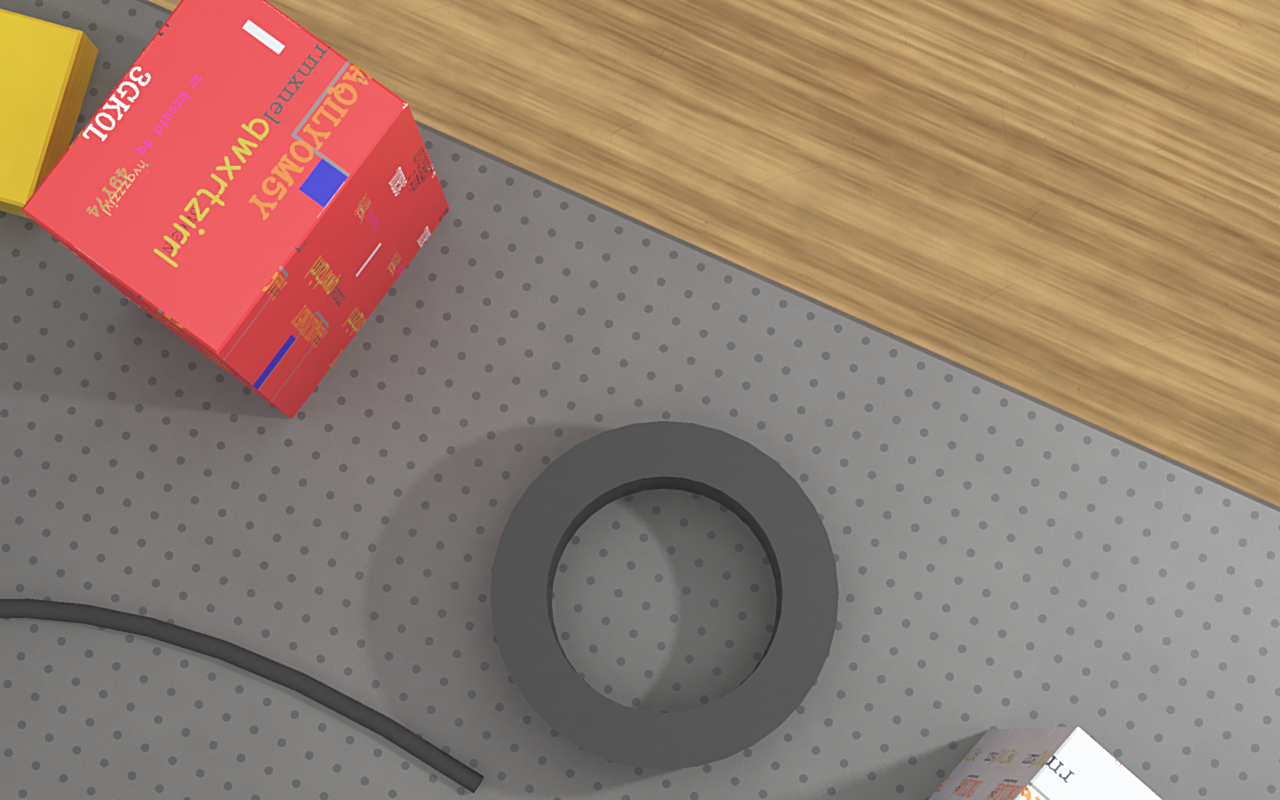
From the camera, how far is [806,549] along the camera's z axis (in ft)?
3.102

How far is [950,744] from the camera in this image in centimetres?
98.6

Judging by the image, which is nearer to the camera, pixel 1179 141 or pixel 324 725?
pixel 324 725

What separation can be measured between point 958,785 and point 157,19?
1.242 feet

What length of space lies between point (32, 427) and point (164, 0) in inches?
33.39

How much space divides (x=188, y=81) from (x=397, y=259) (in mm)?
156

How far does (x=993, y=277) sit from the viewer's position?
5.844 feet

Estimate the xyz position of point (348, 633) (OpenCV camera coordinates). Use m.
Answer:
(-0.098, 0.079, 0.991)

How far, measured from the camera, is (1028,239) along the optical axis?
5.852ft

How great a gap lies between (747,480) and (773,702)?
0.072m

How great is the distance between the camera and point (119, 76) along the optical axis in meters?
1.014

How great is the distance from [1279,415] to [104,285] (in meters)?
0.954

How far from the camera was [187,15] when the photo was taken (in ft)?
2.761

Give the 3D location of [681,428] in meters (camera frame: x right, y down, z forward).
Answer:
(0.013, 0.009, 0.950)

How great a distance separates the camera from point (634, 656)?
990 mm

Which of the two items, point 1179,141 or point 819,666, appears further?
point 1179,141

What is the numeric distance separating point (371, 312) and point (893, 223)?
825 mm

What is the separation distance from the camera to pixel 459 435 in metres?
0.999

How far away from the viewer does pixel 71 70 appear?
0.985 meters

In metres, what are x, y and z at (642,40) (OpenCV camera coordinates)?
(0.002, -0.220, 1.799)

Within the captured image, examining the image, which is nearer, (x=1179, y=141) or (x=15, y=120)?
(x=15, y=120)
